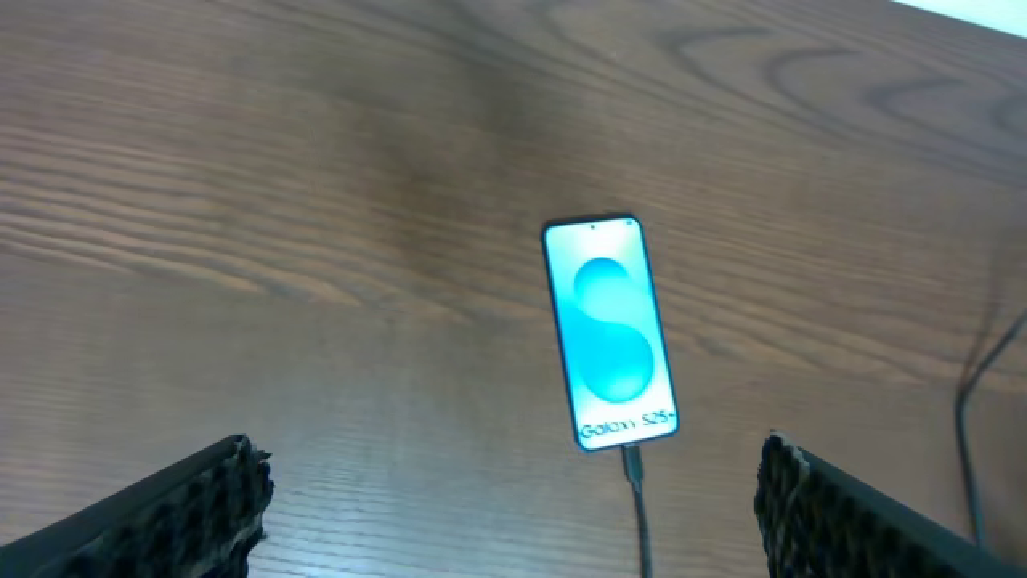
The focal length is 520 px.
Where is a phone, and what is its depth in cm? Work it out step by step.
Location: (594, 246)
Endpoints: (587, 218), (629, 442)
Apparent size = √((629 - 587)² + (442 - 218)²) = 228 px
True size ≈ 15.8 cm
Distance = focal length × true size / apparent size = 520 × 15.8 / 228 = 36.0 cm
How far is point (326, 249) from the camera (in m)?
0.344
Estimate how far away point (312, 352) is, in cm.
33.2
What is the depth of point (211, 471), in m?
0.079
